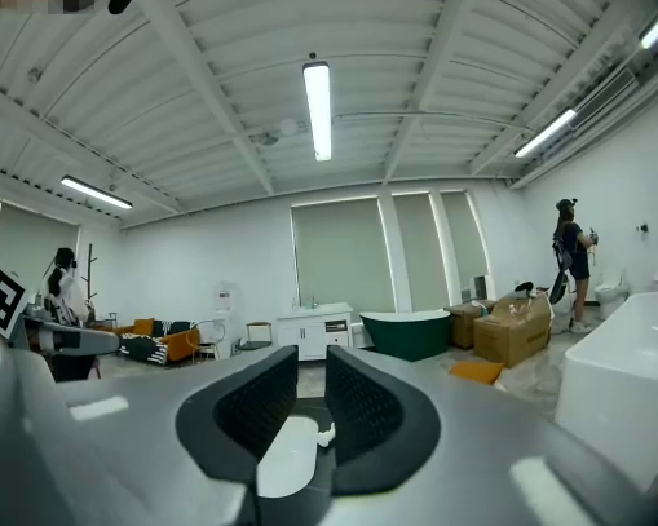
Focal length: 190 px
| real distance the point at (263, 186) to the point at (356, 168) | 1.5 metres. |
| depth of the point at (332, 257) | 3.2 metres. |
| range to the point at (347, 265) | 3.2 metres. |
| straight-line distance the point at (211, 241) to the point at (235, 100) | 2.4 metres. |
